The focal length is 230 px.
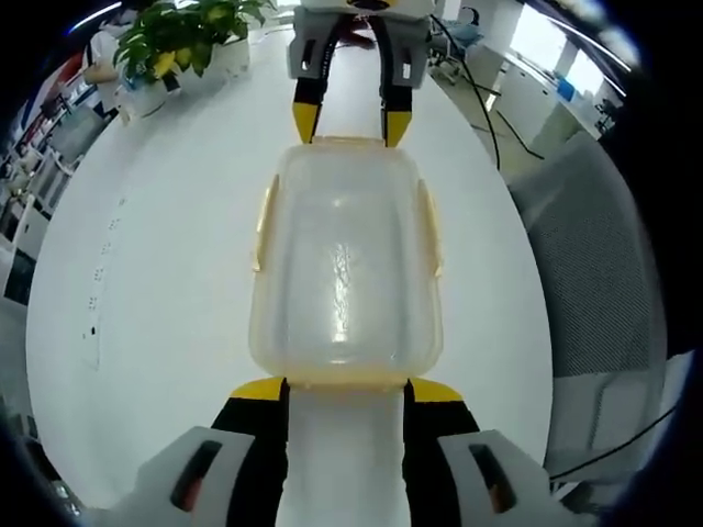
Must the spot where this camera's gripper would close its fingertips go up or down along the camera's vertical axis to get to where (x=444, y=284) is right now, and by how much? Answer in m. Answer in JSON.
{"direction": "up", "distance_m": 0.038}

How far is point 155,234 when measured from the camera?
0.703 feet

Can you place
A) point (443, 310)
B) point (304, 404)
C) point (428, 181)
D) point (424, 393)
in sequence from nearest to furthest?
point (424, 393) < point (304, 404) < point (443, 310) < point (428, 181)

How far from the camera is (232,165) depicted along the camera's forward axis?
25.4 cm

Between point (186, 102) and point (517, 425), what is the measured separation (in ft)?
2.74

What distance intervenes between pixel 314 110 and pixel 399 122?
0.07 meters

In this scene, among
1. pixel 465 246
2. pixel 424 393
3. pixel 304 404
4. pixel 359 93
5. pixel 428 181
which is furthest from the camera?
pixel 359 93

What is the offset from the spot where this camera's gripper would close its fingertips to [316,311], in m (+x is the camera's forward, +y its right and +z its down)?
(0.057, -0.022, -0.019)

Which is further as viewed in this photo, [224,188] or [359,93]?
[359,93]

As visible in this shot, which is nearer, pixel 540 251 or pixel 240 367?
pixel 240 367

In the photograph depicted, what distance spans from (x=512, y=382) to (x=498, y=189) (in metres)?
0.25

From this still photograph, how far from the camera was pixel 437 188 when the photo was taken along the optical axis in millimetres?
253

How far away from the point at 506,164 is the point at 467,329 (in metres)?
2.14

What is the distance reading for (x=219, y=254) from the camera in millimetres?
208

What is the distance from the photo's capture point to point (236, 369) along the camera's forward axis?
0.17m

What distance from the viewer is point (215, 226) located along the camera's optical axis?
219mm

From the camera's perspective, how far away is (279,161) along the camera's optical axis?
0.840 feet

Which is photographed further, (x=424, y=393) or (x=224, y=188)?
(x=224, y=188)

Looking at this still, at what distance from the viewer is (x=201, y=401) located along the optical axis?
6.16 inches

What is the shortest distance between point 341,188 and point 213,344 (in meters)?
0.18

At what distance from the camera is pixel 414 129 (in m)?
0.30

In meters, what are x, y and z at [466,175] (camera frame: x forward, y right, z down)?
(0.268, 0.161, -0.132)

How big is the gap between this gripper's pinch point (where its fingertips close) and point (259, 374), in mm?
91

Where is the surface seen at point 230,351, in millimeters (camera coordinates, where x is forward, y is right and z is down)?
(176, -103, 70)

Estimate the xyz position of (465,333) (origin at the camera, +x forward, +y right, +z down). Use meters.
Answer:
(0.193, 0.109, 0.057)

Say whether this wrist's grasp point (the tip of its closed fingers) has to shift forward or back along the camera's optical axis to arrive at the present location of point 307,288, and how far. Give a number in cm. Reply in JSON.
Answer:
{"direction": "forward", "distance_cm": 6.2}

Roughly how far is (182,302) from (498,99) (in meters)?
3.54
